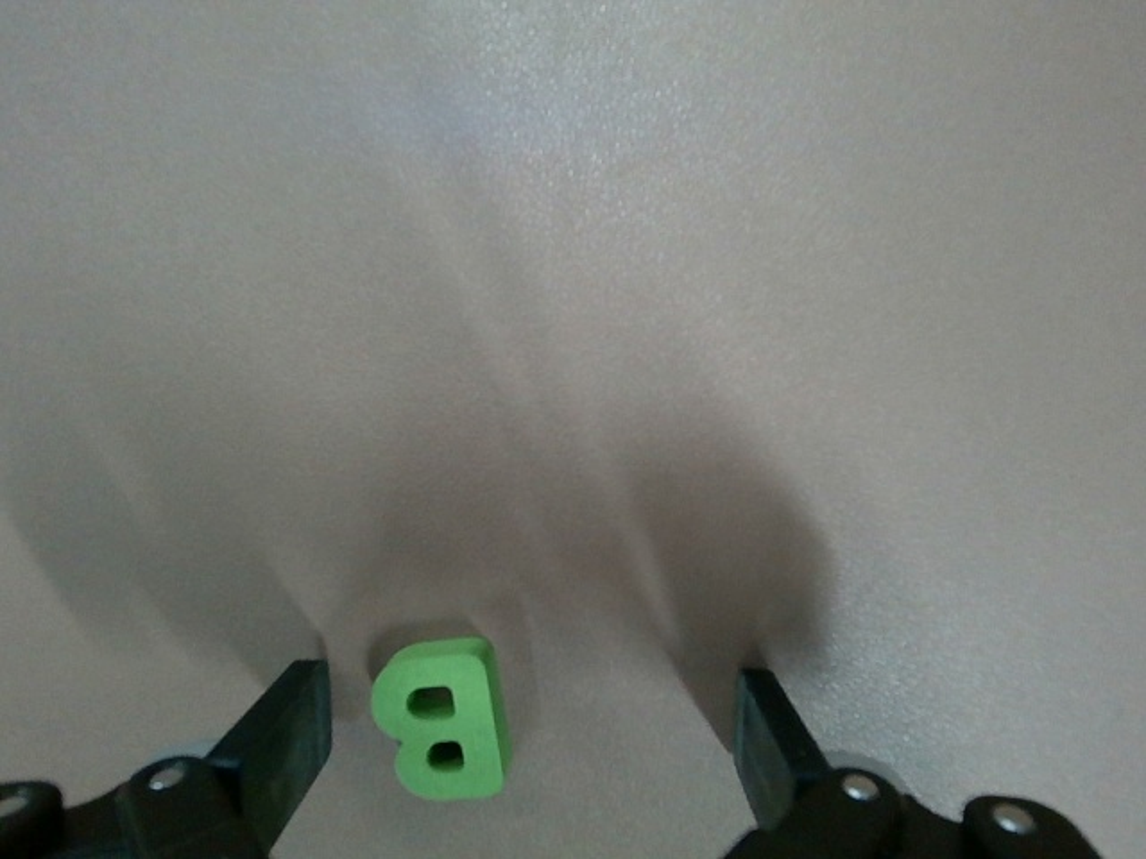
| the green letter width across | 2.4cm |
